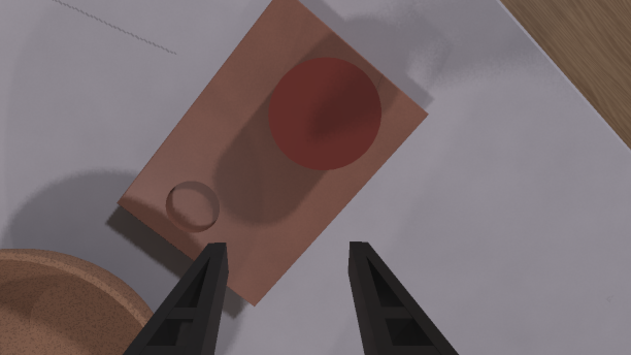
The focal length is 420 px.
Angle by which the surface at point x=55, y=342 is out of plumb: 90 deg
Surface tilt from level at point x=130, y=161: 0 deg
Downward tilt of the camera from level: 75 deg
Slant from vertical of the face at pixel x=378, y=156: 90 deg
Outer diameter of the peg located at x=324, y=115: 4 centimeters
